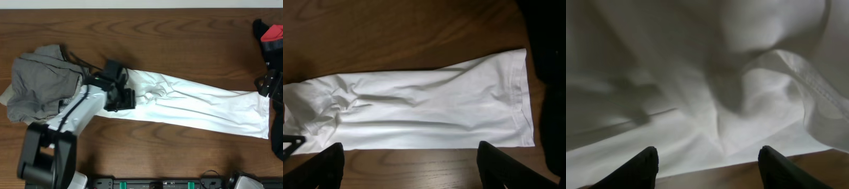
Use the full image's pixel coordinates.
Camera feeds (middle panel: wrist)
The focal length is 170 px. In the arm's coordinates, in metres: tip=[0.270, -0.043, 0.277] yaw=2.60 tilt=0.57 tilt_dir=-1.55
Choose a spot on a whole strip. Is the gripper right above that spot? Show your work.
Whole strip: pixel (411, 108)
Going straight down, the gripper lands at: (453, 115)
Offset right in the image ≈ -0.095 m
Offset up in the image ≈ 0.012 m
Image right, in the arm's axes = (cos(yaw), sin(yaw)) = (cos(2.60), sin(2.60)) = (-0.857, 0.516)
Image up, in the arm's axes = (-sin(yaw), cos(yaw)) = (-0.516, -0.857)
Move = offset right × image right + offset up × image up = -0.095 × (-0.857, 0.516) + 0.012 × (-0.516, -0.857) = (0.075, -0.059) m
New position = tip + move = (0.270, -0.043) + (0.075, -0.059) = (0.345, -0.102) m
Length of the move = √(0.075² + (-0.059)²) = 0.095 m
Lined up (within 0.02 m)? 0.095 ≥ 0.02, so no
